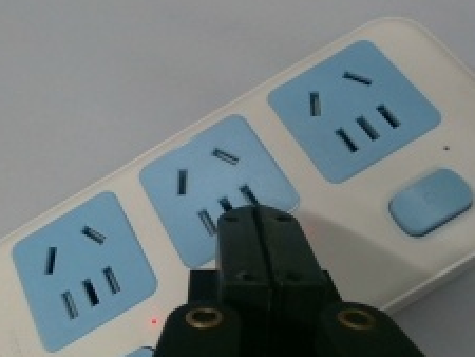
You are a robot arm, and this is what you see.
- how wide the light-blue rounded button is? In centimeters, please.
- About 1.2 cm across.
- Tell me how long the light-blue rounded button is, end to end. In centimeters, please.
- 1.9 cm.
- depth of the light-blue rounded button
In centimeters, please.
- Around 10.8 cm.
